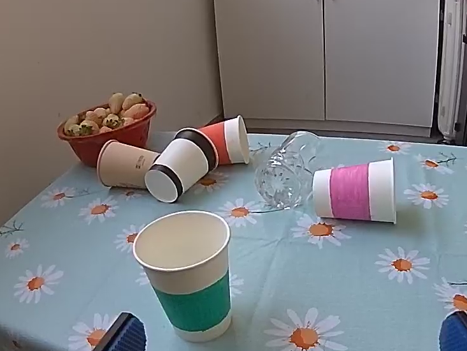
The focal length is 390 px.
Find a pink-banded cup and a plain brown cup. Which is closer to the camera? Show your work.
Pink-banded cup: at (355, 191), depth ~ 41.9 cm
Plain brown cup: at (123, 166), depth ~ 51.5 cm
Compare the depths: 41.9 < 51.5
Closer: pink-banded cup
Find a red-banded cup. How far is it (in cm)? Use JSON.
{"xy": [228, 141], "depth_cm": 55.6}
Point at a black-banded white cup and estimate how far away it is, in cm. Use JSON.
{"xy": [178, 170], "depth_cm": 49.2}
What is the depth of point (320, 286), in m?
0.368
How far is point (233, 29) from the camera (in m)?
1.669
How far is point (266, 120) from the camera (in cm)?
188.9
